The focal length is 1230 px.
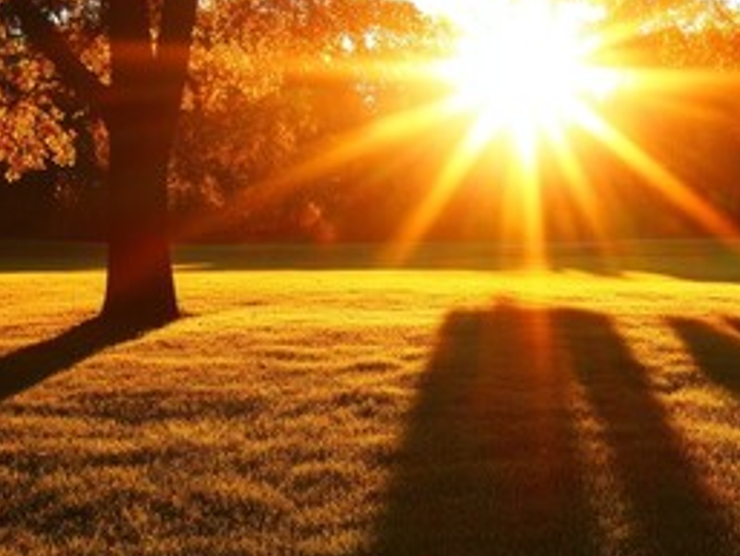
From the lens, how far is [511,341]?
13487 millimetres

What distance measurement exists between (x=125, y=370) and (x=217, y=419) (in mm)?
2753

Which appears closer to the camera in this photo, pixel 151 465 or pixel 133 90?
pixel 151 465

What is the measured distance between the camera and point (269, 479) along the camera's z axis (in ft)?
24.3

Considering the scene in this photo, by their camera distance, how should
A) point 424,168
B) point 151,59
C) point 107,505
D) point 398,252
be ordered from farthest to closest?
point 424,168 → point 398,252 → point 151,59 → point 107,505

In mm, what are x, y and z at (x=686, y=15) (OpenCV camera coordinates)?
(4744, -3926, 17922)

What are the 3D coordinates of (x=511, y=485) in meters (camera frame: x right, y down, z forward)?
(0.82, 1.20, 7.04)

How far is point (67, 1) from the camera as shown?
776 inches

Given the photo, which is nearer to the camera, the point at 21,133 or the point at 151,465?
the point at 151,465

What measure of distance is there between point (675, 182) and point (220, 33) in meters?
54.5

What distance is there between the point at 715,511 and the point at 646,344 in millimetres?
6869

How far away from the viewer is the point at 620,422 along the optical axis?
8.86m

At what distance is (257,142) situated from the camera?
79.5 ft

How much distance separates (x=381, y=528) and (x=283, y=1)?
13060mm

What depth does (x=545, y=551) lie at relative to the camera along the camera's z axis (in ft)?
19.1

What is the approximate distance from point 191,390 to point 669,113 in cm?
6395

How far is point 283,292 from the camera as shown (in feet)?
72.6

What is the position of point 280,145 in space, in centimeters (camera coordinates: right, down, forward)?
(-161, -244, 2278)

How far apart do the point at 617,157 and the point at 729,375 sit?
6223cm

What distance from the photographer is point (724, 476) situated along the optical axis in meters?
7.20

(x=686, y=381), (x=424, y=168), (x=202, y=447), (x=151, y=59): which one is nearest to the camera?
(x=202, y=447)

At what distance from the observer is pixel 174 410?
9735 millimetres

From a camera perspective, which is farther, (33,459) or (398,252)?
(398,252)
